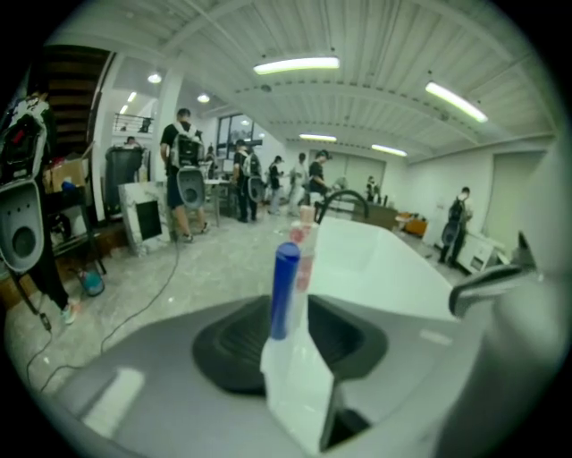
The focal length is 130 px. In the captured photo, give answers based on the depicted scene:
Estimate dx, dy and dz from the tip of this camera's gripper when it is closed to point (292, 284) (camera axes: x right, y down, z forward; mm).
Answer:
(0, 16, 54)

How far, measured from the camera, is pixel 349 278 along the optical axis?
3.473 ft

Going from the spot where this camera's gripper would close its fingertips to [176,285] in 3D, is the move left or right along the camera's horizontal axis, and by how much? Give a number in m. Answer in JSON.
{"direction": "left", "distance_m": 0.910}

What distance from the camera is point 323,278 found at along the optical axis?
1057 mm

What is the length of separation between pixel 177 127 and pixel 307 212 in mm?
1794

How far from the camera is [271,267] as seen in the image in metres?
1.320

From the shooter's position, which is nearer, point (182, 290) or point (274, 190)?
point (182, 290)

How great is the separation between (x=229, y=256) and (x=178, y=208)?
2.746 ft

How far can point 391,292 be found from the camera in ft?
2.195

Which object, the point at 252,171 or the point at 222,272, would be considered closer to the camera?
the point at 222,272

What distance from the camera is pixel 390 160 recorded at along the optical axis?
4405 mm

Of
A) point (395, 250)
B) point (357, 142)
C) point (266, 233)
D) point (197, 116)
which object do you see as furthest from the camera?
point (197, 116)

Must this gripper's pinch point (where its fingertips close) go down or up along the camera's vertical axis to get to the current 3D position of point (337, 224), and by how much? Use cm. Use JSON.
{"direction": "up", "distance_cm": 9.2}

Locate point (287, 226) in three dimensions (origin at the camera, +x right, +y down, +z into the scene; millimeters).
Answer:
(12, -46, 2592)

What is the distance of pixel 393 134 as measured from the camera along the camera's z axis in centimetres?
278.5

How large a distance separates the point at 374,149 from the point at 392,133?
1920mm

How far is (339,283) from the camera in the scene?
1.011 m

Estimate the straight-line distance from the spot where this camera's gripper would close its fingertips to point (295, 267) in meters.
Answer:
0.046

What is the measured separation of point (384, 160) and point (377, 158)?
32.2cm

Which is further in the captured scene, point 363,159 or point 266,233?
point 363,159

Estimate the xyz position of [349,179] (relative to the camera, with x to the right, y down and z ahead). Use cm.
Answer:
(265.4, -212.7, 525.2)

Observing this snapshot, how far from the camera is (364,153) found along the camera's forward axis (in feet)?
15.317

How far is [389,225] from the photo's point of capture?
1.589 m

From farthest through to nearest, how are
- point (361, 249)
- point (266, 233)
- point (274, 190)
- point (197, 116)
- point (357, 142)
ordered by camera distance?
1. point (197, 116)
2. point (357, 142)
3. point (274, 190)
4. point (266, 233)
5. point (361, 249)

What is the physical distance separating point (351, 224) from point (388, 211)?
2.911ft

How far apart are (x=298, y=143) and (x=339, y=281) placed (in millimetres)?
5921

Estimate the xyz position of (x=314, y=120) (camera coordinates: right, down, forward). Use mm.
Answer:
(792, -3151, 3231)
